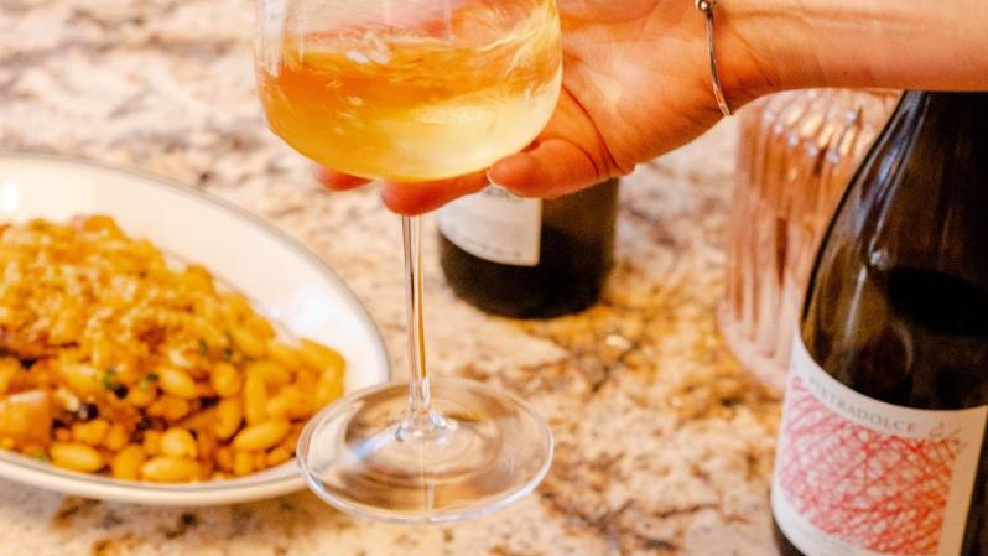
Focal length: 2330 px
### Compute the depth of the white bottle label at column 874, row 481 in camera coordinates.
Roughly 76.5 centimetres.

### I'd like the distance from the camera to the wine glass base.
Looks like 81.1 centimetres.

### Identify whichever of the dark green wine bottle at column 914, row 360 and point column 649, row 217 lies farther from the camera.
Point column 649, row 217 is further away.

### I need to know if the wine bottle neck is closer than 40 centimetres to the camera. (Y/N)
N

